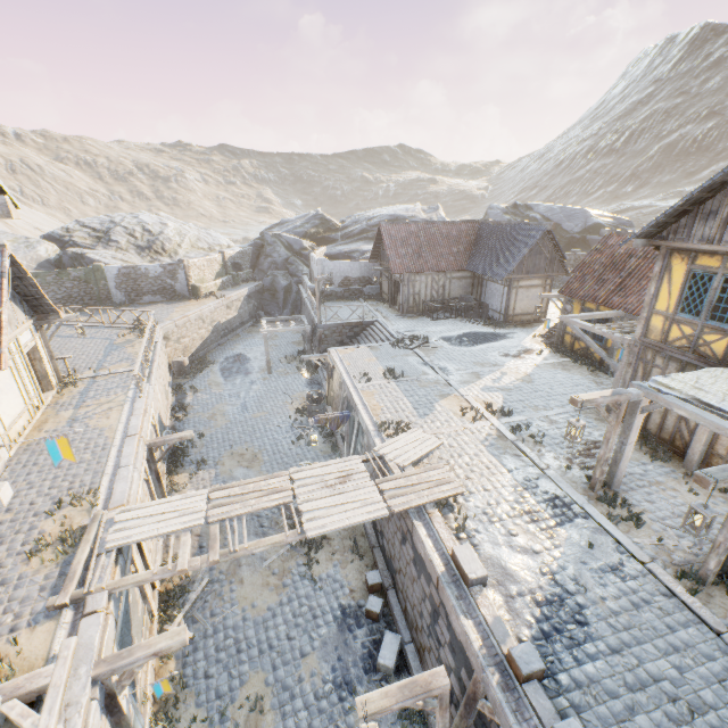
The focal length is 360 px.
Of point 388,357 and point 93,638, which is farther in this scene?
point 388,357

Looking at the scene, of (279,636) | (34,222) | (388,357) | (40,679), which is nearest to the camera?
(40,679)

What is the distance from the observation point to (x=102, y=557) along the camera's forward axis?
775 cm

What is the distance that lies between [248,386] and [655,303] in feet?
66.7

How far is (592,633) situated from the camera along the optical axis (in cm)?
650

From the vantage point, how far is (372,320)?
80.7 ft

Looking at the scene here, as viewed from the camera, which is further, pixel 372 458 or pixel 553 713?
pixel 372 458

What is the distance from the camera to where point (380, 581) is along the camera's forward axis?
10477mm

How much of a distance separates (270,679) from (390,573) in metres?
3.84

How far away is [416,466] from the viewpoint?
1069 cm

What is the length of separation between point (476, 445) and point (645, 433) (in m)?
5.59

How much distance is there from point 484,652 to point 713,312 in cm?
1027

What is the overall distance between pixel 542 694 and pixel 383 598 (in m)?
5.58

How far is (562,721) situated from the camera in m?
5.07

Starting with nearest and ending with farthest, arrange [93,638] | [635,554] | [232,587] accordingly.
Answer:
[93,638] < [635,554] < [232,587]

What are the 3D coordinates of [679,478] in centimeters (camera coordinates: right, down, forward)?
(879, 318, 1014)

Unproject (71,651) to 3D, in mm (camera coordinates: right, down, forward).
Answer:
(-4897, 4802, 6086)

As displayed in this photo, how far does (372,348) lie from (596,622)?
48.3 feet

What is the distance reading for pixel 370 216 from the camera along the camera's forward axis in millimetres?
44375

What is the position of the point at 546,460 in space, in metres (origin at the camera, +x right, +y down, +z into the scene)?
(5.47, 2.88, 10.91)

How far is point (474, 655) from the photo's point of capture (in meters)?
6.23

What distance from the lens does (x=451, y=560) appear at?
7.77m

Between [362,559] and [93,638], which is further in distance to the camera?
[362,559]
